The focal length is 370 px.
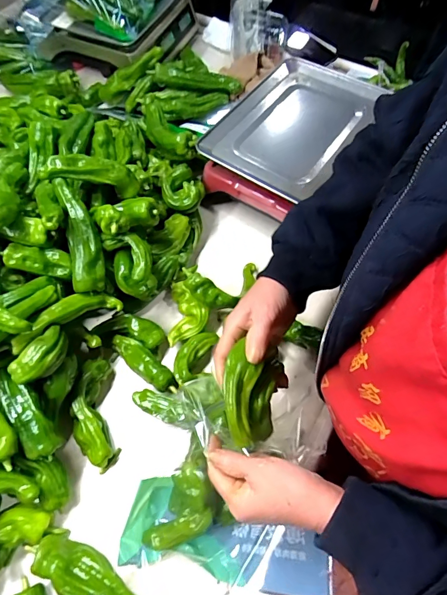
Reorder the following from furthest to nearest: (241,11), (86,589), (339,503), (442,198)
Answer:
(241,11), (86,589), (339,503), (442,198)

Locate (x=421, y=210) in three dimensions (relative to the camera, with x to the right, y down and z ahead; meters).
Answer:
(0.132, -0.058, 0.250)

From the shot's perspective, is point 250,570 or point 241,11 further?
point 241,11

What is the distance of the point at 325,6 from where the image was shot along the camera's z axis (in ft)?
3.85

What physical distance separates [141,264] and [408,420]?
1.208ft

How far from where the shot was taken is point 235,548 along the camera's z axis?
1.494 ft

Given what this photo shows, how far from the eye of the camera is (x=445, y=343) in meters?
0.22

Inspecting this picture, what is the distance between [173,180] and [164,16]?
489 mm

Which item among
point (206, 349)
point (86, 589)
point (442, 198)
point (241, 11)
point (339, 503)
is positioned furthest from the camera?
point (241, 11)

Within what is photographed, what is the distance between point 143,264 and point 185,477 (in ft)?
0.89

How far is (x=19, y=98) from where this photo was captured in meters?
0.76

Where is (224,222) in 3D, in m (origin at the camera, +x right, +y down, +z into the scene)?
(0.001, -0.143, 0.714)

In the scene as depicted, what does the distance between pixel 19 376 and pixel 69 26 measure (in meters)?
0.76

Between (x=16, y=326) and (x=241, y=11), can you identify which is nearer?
(x=16, y=326)

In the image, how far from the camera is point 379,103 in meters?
0.44

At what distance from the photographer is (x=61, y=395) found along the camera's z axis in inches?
19.23

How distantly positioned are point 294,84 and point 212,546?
77.9 cm

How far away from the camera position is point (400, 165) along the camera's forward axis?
12.48 inches

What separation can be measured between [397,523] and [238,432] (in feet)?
0.52

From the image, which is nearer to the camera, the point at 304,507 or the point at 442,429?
the point at 442,429

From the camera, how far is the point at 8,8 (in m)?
0.94

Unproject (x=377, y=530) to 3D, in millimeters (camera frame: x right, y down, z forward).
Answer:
(132, 201, 322)

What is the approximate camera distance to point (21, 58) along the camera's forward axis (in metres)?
0.89
